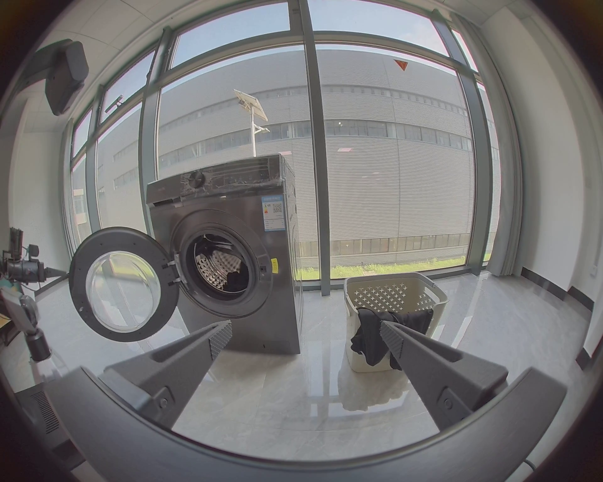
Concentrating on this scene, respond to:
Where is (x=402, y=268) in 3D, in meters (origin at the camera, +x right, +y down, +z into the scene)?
(0.843, 0.231, 1.234)

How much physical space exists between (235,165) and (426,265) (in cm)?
157.1

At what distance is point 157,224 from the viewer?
537mm

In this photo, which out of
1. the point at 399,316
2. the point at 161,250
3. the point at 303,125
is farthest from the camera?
the point at 303,125

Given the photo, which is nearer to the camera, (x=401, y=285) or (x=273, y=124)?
(x=401, y=285)

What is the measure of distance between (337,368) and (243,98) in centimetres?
174.0

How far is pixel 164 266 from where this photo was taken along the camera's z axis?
0.520 meters

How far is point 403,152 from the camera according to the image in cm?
98.6

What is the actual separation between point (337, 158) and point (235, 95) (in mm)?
933

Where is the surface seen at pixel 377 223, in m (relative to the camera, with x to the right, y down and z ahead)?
(0.561, -0.129, 1.142)

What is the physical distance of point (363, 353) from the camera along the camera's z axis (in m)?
0.461

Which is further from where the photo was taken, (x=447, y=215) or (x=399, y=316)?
(x=447, y=215)

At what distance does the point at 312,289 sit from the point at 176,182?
1.093 meters

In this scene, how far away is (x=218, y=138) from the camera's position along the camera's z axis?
1.029 meters

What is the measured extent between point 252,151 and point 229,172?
71.9 cm

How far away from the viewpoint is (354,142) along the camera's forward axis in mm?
992

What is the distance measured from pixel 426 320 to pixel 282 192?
639mm

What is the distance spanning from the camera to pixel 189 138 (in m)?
1.034

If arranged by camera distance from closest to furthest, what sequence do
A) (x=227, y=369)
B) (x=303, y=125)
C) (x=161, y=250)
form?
(x=161, y=250)
(x=227, y=369)
(x=303, y=125)

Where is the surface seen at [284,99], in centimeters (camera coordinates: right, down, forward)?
(-12.6, -101.0, 93.3)

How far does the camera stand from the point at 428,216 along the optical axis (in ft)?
3.630

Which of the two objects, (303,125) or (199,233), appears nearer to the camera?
(199,233)

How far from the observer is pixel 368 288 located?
694 mm
